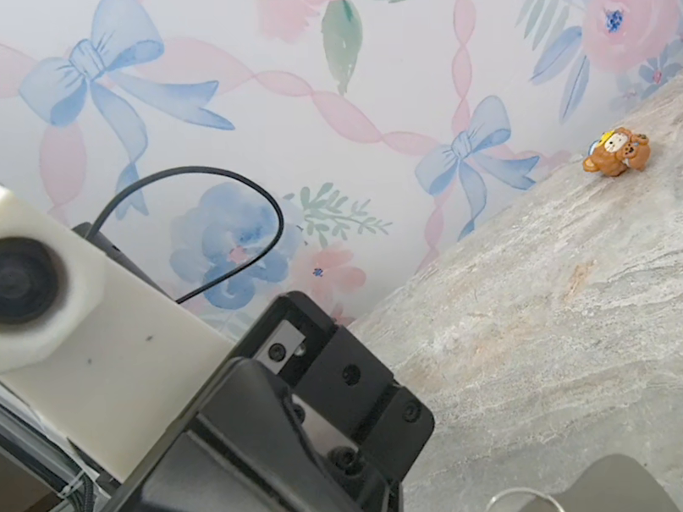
Compare the depth of the spot at 542,326 and the spot at 337,91; which is closer to the camera?
1: the spot at 337,91
2: the spot at 542,326
Answer: 2
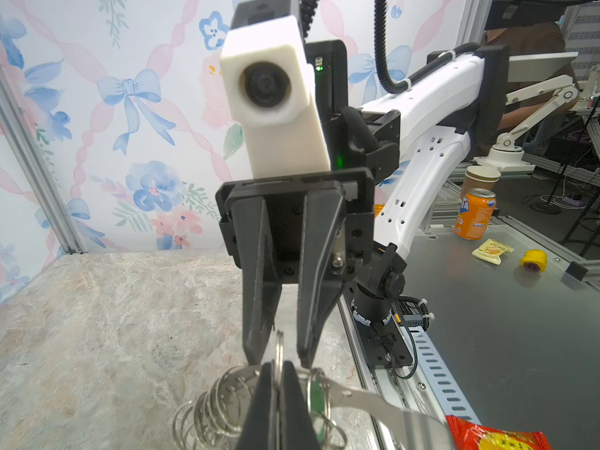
Compare the depth of the spot at 341,195 and the orange can @ 475,213; which is closer to the camera?
1: the orange can @ 475,213
2: the spot at 341,195
Answer: 2
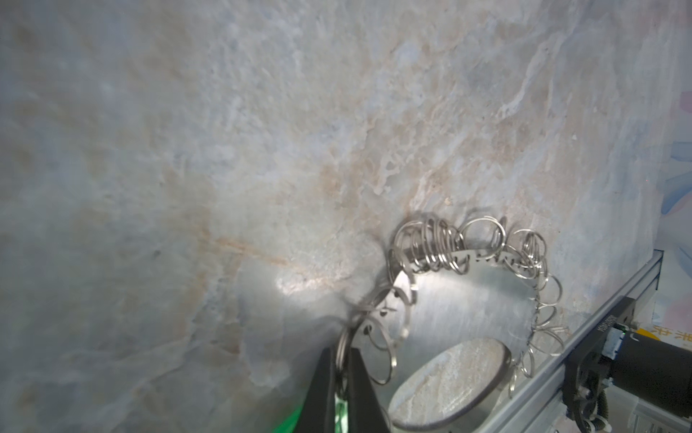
Compare the depth of the table @ 224,149 and the spot at 530,313; which is closer to the camera?
1: the table @ 224,149
2: the spot at 530,313
Answer: 1
